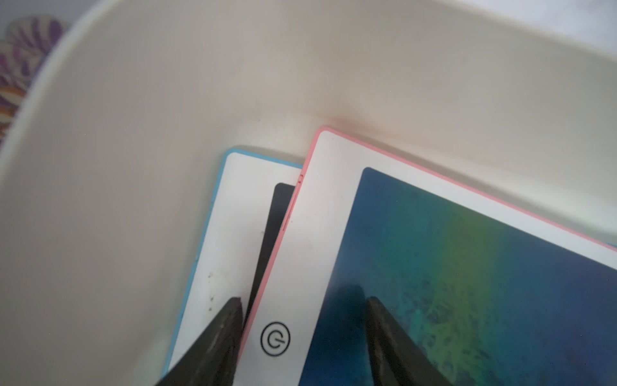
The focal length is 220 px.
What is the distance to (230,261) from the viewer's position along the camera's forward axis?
10.3 centimetres

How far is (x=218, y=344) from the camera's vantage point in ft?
0.230

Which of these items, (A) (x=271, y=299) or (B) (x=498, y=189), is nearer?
(A) (x=271, y=299)

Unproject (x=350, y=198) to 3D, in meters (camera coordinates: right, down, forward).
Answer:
(0.021, 0.004, 0.104)

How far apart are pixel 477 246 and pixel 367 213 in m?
0.059

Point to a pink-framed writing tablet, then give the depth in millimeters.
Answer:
[333, 234], 101 millimeters

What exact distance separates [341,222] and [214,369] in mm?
69

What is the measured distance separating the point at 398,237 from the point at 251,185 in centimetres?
7.6

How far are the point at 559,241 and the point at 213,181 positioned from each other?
18.1cm

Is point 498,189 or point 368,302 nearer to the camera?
point 368,302

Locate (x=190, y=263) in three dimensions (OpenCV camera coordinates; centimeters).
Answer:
(-5.7, 3.4, 10.7)

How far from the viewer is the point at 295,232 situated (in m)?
0.100

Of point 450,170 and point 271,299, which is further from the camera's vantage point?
point 450,170

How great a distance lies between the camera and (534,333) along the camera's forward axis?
10.6 cm

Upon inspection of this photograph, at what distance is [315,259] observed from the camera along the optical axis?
9.9 cm

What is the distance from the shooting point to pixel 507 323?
0.105m

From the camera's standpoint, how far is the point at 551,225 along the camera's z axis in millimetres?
112

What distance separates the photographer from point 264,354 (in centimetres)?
9.2
